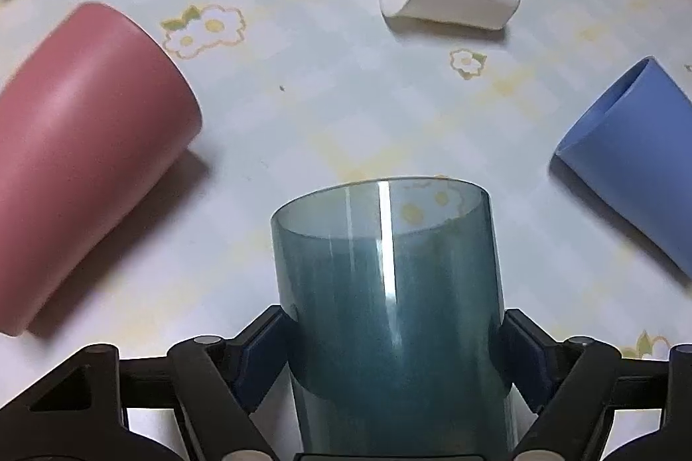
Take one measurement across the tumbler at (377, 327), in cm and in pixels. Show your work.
Physical span ≈ 5.4 cm
Edge pixels: (297, 337), (503, 314)
Apparent span = √((503 − 297)² + (337 − 314)²) = 207 px
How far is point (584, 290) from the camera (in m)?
0.211
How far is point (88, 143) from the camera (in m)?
0.124
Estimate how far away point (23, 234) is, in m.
0.114
